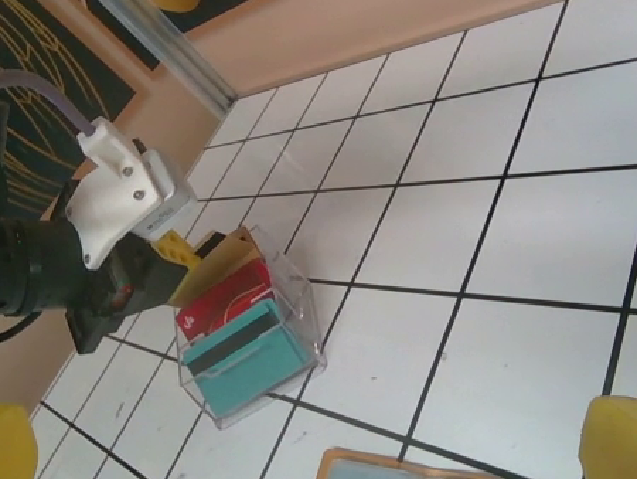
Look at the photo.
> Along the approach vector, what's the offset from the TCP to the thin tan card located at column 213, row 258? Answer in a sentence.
Along the tool axis, the thin tan card located at column 213, row 258 sits beyond the tool tip by 33.1 centimeters.
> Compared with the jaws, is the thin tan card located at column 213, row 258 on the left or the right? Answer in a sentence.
In the photo, the thin tan card located at column 213, row 258 is found to the left of the gripper.
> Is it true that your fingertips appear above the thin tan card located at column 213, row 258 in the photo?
No.
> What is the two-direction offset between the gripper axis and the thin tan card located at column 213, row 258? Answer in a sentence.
It's 7.0 centimeters left and 15.8 centimeters down in the gripper's frame.
